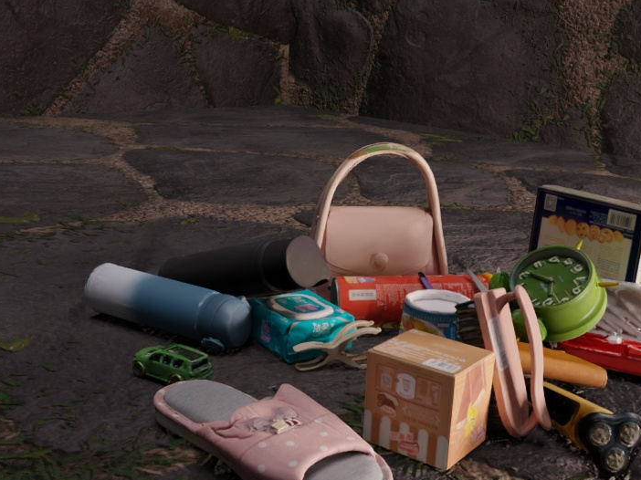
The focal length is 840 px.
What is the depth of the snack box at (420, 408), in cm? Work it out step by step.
Edge pixels: (429, 333), (429, 465)
Actual size across the line of sight ≈ 12.3 cm
Size in pixels = 465 − 333 = 132 px
Distance from the camera = focal length × actual size ÷ size in pixels = 840 × 12.3 ÷ 132 = 78.3 cm
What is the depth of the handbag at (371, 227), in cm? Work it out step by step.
Edge pixels: (311, 230), (443, 230)
Actual size across the line of sight ≈ 17.4 cm
Size in pixels = 443 − 311 = 132 px
Distance from the camera = focal length × actual size ÷ size in pixels = 840 × 17.4 ÷ 132 = 110.7 cm
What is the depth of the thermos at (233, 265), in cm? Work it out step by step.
Edge pixels: (160, 275), (320, 249)
Actual size across the line of sight ≈ 19.9 cm
Size in pixels = √((320 − 160)² + (275 − 249)²) = 162 px
Distance from the camera = focal length × actual size ÷ size in pixels = 840 × 19.9 ÷ 162 = 103.2 cm
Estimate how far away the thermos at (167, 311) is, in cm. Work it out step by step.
Edge pixels: (83, 287), (250, 330)
Actual size across the line of sight ≈ 20.7 cm
Size in pixels = √((250 − 83)² + (330 − 287)²) = 172 px
Distance from the camera = focal length × actual size ÷ size in pixels = 840 × 20.7 ÷ 172 = 101.1 cm
